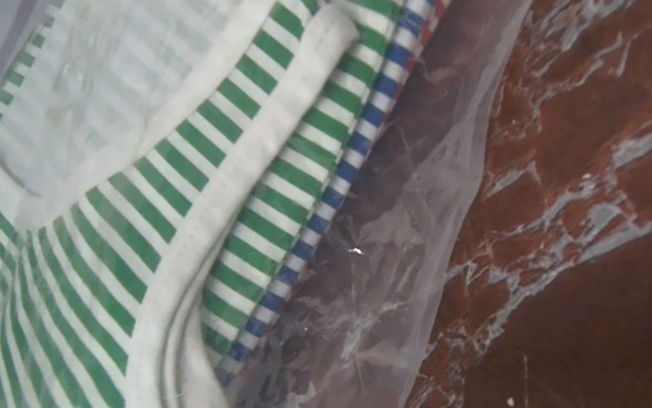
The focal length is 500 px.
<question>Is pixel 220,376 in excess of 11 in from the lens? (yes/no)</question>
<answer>No</answer>
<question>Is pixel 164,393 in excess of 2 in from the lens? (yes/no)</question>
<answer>Yes</answer>
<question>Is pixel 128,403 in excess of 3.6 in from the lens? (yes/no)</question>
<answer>Yes</answer>
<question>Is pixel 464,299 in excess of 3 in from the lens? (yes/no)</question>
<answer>Yes</answer>
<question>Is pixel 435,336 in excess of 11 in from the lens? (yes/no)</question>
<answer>No</answer>
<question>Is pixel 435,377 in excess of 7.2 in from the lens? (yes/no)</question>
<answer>No</answer>
